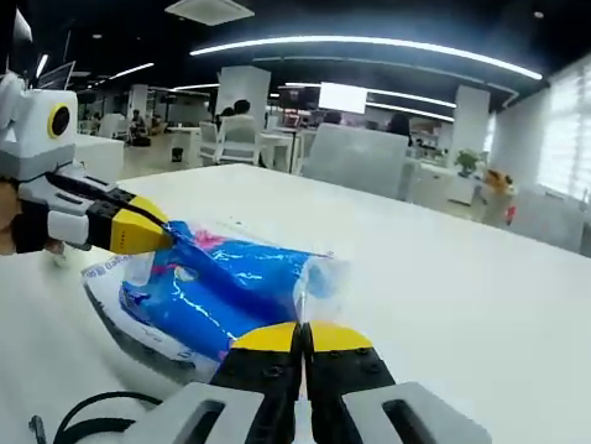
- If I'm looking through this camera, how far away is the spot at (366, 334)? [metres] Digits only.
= 0.276
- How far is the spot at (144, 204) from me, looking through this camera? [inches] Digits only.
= 7.2
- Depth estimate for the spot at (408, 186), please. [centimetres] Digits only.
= 112.0
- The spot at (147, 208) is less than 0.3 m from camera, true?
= yes
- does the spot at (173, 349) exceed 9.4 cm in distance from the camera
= yes
